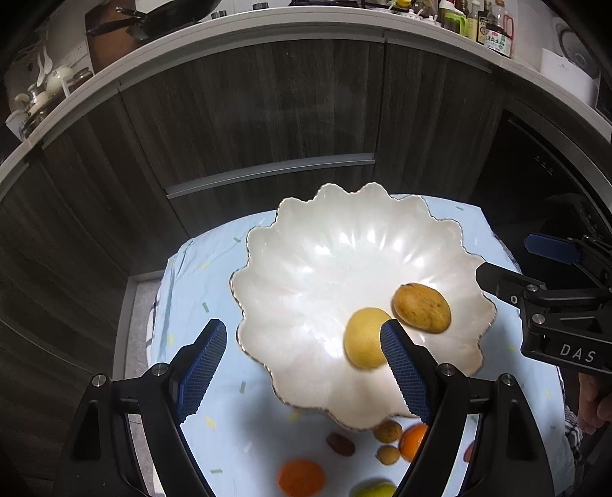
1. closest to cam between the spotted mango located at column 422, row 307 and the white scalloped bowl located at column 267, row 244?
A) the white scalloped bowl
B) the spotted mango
B) the spotted mango
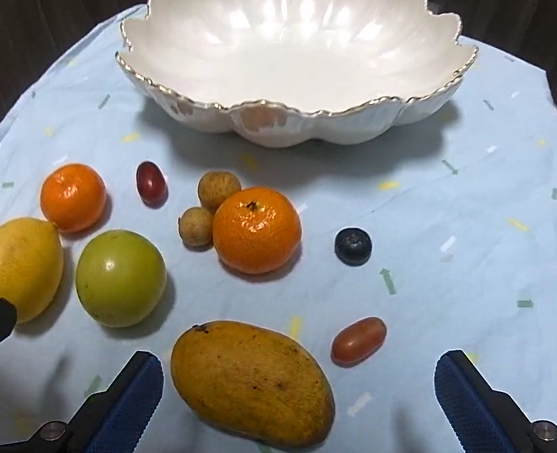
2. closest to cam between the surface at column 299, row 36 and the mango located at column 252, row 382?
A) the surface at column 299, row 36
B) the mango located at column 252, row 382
B) the mango located at column 252, row 382
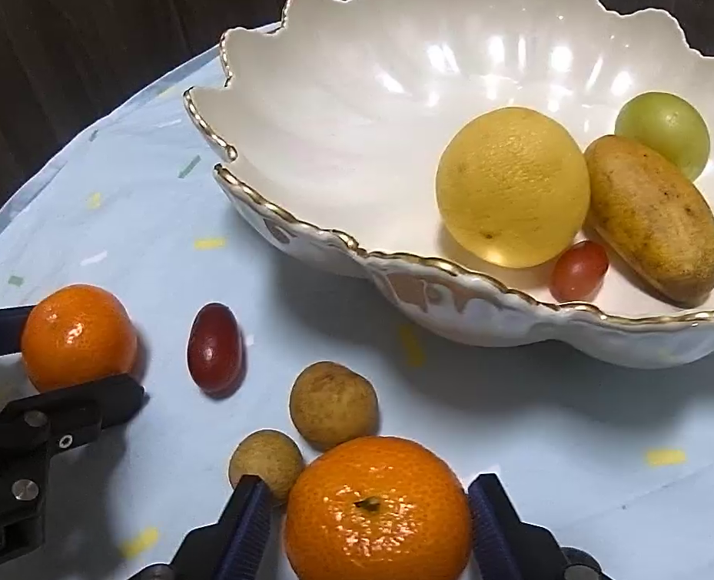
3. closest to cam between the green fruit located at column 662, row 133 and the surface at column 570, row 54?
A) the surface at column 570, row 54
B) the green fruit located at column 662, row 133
B) the green fruit located at column 662, row 133
